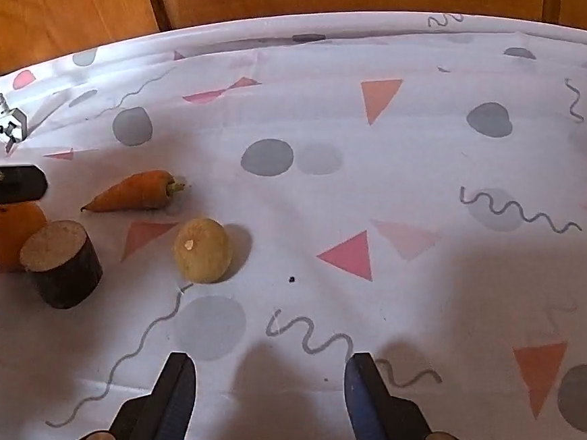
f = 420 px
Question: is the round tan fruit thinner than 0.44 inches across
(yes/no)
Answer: no

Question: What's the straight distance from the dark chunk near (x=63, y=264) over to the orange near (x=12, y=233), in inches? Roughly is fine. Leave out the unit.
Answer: 2

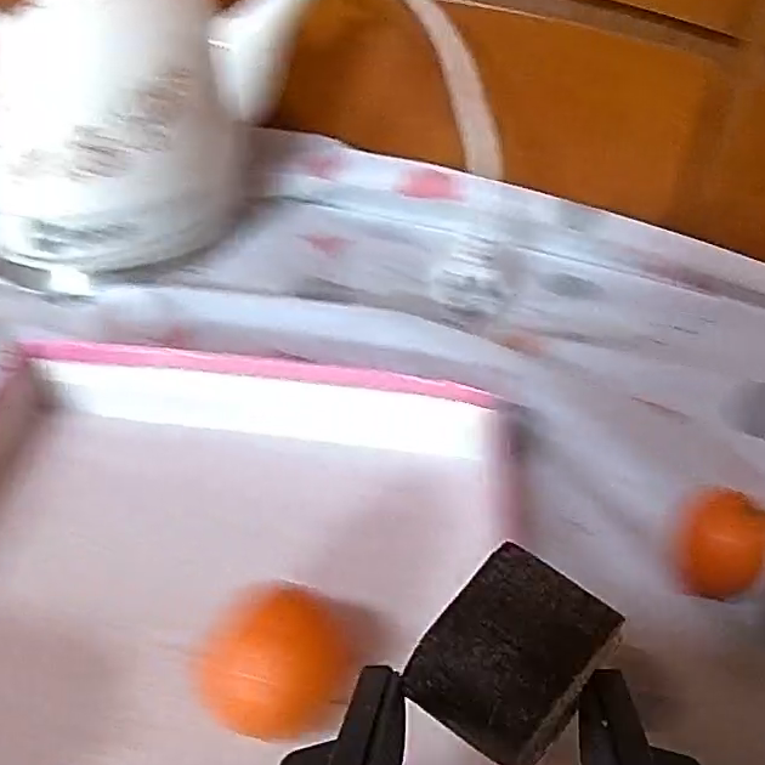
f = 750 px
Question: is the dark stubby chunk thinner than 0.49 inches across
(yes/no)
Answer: no

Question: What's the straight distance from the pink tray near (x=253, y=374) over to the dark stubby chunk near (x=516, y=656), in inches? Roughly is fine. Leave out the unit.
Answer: 7

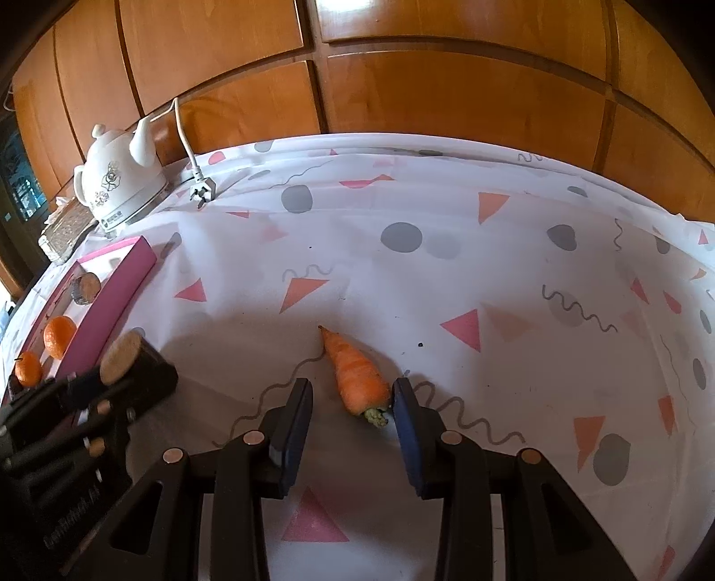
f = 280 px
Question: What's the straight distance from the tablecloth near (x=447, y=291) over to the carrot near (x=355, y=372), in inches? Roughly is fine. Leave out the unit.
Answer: 3

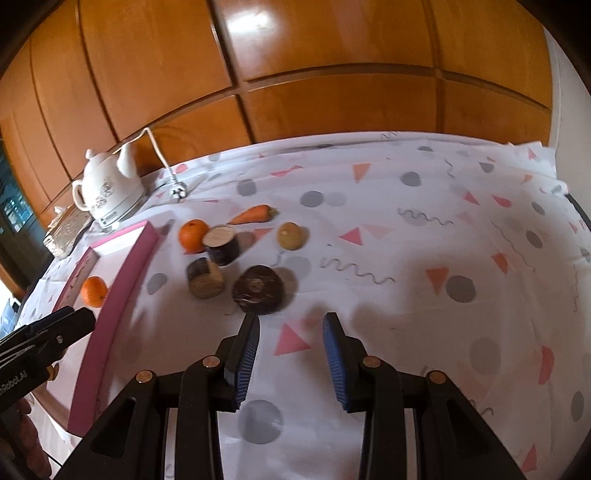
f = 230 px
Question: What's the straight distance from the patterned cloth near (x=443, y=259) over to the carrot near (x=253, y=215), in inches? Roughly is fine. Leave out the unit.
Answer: 8

